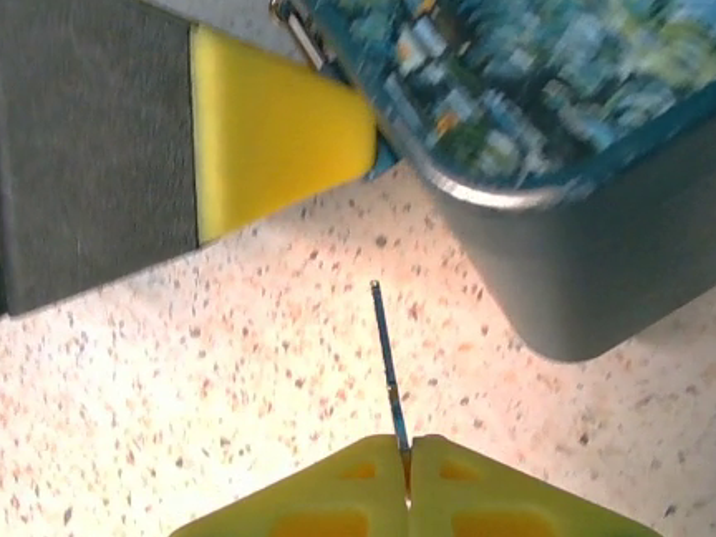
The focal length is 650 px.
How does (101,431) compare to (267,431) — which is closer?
(267,431)

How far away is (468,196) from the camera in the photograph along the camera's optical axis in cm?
7.0

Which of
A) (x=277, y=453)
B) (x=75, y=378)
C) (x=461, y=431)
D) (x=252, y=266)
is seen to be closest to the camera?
(x=461, y=431)

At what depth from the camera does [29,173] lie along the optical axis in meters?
0.103

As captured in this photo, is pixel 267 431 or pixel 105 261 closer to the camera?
pixel 105 261

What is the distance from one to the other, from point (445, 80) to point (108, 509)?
0.189 m

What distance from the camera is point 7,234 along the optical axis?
0.106m

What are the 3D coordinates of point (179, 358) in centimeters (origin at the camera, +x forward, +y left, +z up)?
(21.5, 5.7, -2.9)

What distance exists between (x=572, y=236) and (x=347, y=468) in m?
0.040

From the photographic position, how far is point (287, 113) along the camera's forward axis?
11.2 centimetres

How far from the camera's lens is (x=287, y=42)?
9.09 inches

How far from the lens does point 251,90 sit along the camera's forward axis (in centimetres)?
10.7

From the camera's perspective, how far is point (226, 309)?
211 mm

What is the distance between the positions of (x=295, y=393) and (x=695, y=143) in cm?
14.2

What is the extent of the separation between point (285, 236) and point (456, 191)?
0.140m

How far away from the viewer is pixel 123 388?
0.224m

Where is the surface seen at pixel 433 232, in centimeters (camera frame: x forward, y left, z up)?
(18.0, -2.1, 1.0)

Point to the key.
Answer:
[387,358]
